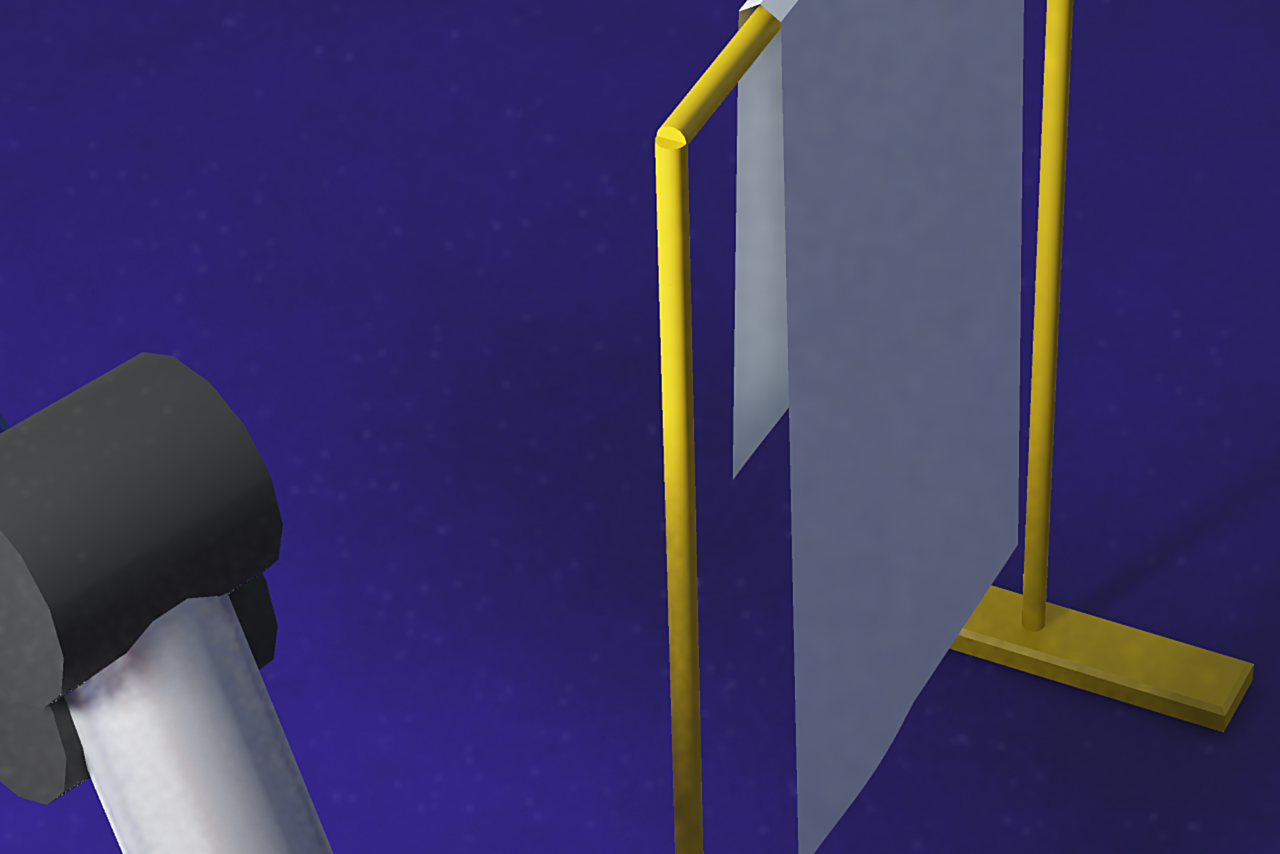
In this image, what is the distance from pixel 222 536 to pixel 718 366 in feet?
2.153

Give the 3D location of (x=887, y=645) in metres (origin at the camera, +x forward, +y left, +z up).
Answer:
(1.432, -0.079, -0.070)

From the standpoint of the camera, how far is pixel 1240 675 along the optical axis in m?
1.612

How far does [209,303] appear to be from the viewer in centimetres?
181.3

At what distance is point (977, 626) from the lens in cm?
163.5

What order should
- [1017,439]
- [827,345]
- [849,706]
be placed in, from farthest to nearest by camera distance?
1. [1017,439]
2. [849,706]
3. [827,345]

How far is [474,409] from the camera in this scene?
5.764 ft

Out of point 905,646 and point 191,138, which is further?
point 191,138

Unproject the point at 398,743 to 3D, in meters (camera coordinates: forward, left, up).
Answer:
(1.613, 0.087, -0.114)

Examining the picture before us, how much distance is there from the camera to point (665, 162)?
1.177 metres

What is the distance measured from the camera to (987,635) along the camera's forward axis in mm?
1631

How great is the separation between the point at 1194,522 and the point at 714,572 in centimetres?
18.4

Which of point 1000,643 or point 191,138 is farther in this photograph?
point 191,138

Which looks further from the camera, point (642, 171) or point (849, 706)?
point (642, 171)

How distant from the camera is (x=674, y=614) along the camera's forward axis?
50.41 inches

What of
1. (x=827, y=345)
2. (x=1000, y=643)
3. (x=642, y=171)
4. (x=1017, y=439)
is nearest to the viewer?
(x=827, y=345)

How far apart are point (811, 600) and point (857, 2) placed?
19.9cm

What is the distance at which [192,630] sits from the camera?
1138mm

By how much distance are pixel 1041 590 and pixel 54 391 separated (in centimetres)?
41.4

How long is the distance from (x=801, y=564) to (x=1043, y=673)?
306 mm

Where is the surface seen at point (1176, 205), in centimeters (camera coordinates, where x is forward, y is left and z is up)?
(184.7, -22.2, 9.2)

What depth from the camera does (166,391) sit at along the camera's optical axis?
1.138m

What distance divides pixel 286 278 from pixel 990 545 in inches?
16.66
